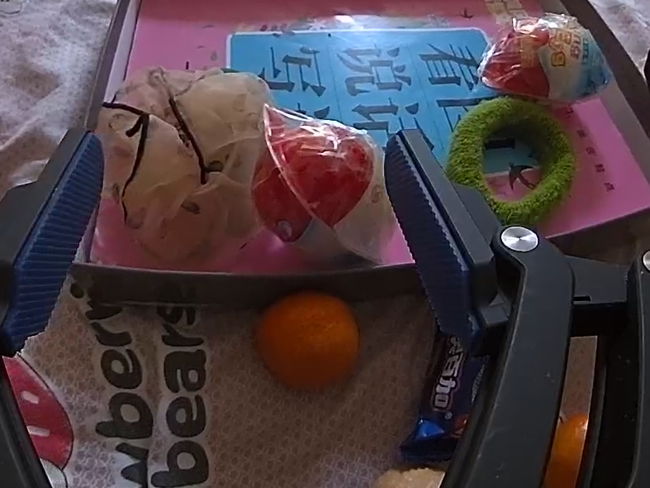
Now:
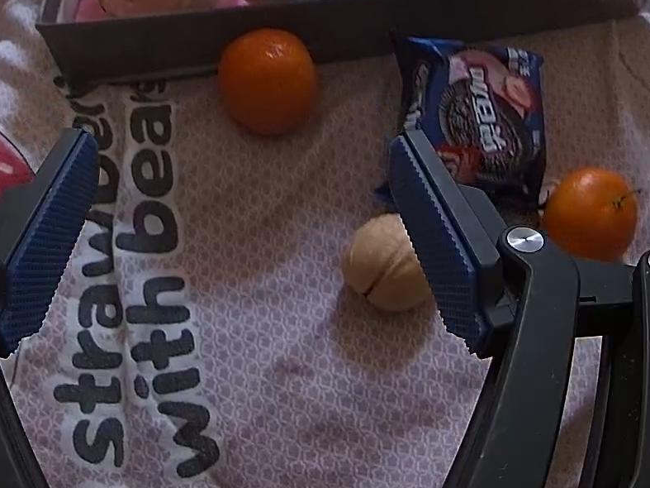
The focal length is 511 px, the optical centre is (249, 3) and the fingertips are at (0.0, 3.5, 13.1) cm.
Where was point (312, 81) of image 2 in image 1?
[352, 346]
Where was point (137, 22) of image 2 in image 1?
[174, 275]
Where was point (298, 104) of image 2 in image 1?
[337, 371]
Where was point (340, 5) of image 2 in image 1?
[388, 271]
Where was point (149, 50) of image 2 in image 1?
[181, 285]
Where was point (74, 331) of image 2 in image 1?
out of view
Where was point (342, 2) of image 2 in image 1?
[390, 270]
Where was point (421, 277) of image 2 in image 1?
out of view
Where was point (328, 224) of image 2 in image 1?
[352, 464]
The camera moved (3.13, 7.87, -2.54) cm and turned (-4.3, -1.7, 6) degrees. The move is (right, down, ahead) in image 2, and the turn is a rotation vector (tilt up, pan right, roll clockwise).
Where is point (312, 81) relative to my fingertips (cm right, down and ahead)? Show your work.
Match in image 1: (352, 346)
Lens distortion: too large to triangulate
Depth by eye ≈ 18.0 cm
Right of the camera = (x − centre x) × depth ÷ focal length = (312 − 249) × 18.0 ÷ 511 = 2.2 cm
Down from the camera = (y − centre y) × depth ÷ focal length = (81 − 3) × 18.0 ÷ 511 = 2.7 cm
Offset = (right, down, depth) − fingertips = (2.2, 2.7, 18.0) − (0.0, 3.5, 13.1) = (2.2, -0.8, 4.9) cm
Would the fingertips close on that exact spot? no
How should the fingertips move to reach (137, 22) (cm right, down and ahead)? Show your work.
Match in image 1: (174, 275)
Lens distortion: too large to triangulate
Depth by eye ≈ 19.2 cm
Right of the camera = (x − centre x) × depth ÷ focal length = (137 − 249) × 19.2 ÷ 511 = -4.2 cm
Down from the camera = (y − centre y) × depth ÷ focal length = (22 − 3) × 19.2 ÷ 511 = 0.7 cm
Offset = (right, down, depth) − fingertips = (-4.2, 0.7, 19.2) − (0.0, 3.5, 13.1) = (-4.2, -2.8, 6.1) cm
Would the fingertips close on that exact spot? no
